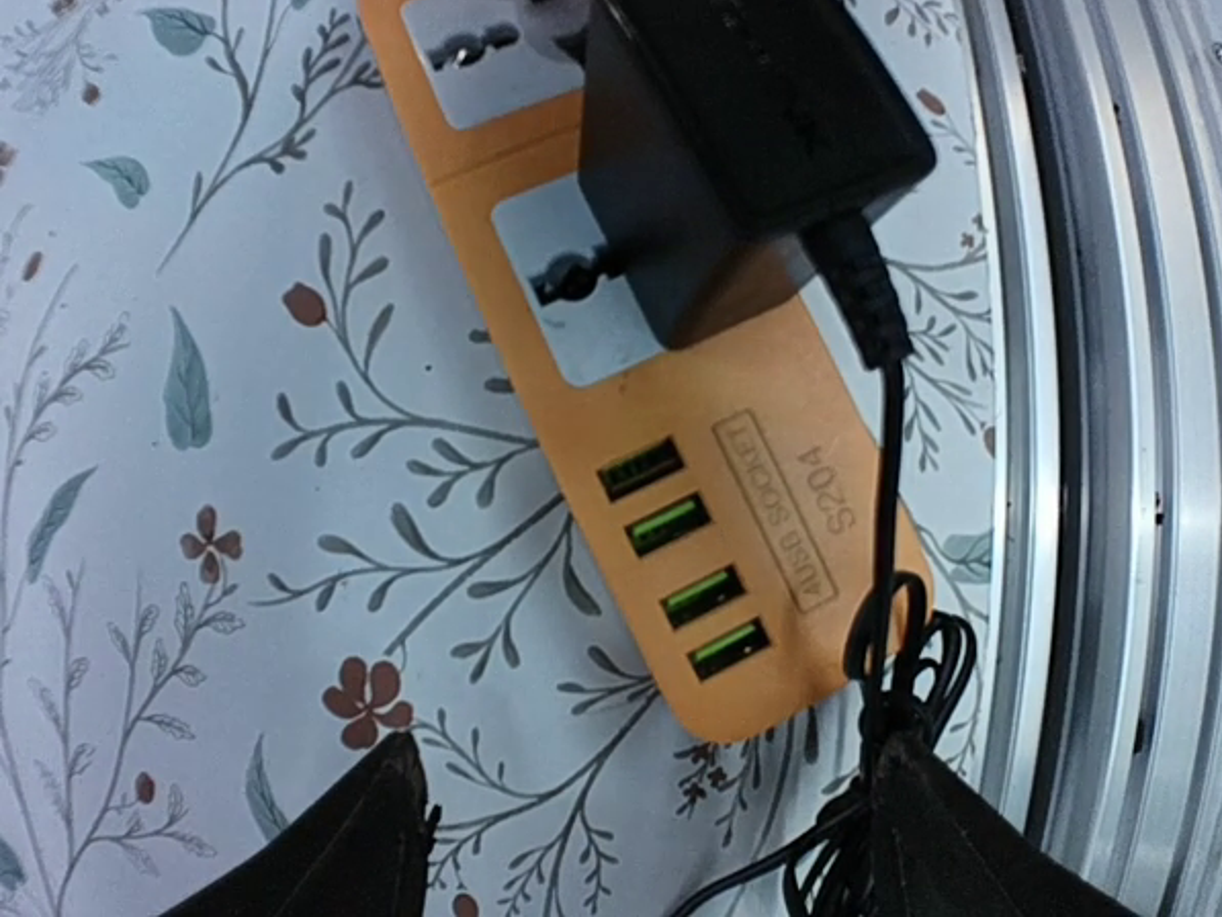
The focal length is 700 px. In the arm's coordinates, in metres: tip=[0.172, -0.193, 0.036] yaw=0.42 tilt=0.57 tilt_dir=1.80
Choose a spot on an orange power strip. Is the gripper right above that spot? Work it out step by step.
Orange power strip: at (696, 508)
Spot straight below the gripper: (629, 705)
Error right in the picture ≈ 0.008 m
Error up in the picture ≈ 0.039 m
Picture right, in the arm's axes = (cos(yaw), sin(yaw)) = (cos(0.42), sin(0.42)) = (0.913, 0.408)
Picture up, in the arm's axes = (-sin(yaw), cos(yaw)) = (-0.408, 0.913)
Move = error right × picture right + error up × picture up = 0.008 × (0.913, 0.408) + 0.039 × (-0.408, 0.913) = (-0.009, 0.039) m
Target = tip + move = (0.172, -0.193) + (-0.009, 0.039) = (0.163, -0.154) m
Distance to move = √((-0.009)² + 0.039²) = 0.040 m
Lined up (within 0.02 m)? 0.040 ≥ 0.02, so no
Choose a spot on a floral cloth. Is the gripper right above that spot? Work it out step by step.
Floral cloth: at (185, 344)
Spot straight below the gripper: (629, 705)
Error right in the picture ≈ -0.098 m
Error up in the picture ≈ 0.071 m
Picture right, in the arm's axes = (cos(yaw), sin(yaw)) = (cos(0.42), sin(0.42)) = (0.913, 0.408)
Picture up, in the arm's axes = (-sin(yaw), cos(yaw)) = (-0.408, 0.913)
Move = error right × picture right + error up × picture up = -0.098 × (0.913, 0.408) + 0.071 × (-0.408, 0.913) = (-0.118, 0.025) m
Target = tip + move = (0.172, -0.193) + (-0.118, 0.025) = (0.054, -0.168) m
Distance to move = √((-0.118)² + 0.025²) = 0.121 m
Lined up (within 0.02 m)? 0.121 ≥ 0.02, so no
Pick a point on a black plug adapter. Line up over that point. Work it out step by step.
Black plug adapter: at (737, 119)
Spot straight below the gripper: (629, 705)
Error right in the picture ≈ 0.003 m
Error up in the picture ≈ 0.075 m
Picture right, in the arm's axes = (cos(yaw), sin(yaw)) = (cos(0.42), sin(0.42)) = (0.913, 0.408)
Picture up, in the arm's axes = (-sin(yaw), cos(yaw)) = (-0.408, 0.913)
Move = error right × picture right + error up × picture up = 0.003 × (0.913, 0.408) + 0.075 × (-0.408, 0.913) = (-0.028, 0.070) m
Target = tip + move = (0.172, -0.193) + (-0.028, 0.070) = (0.144, -0.123) m
Distance to move = √((-0.028)² + 0.070²) = 0.075 m
Lined up before moving (within 0.02 m)? 0.075 ≥ 0.02, so no
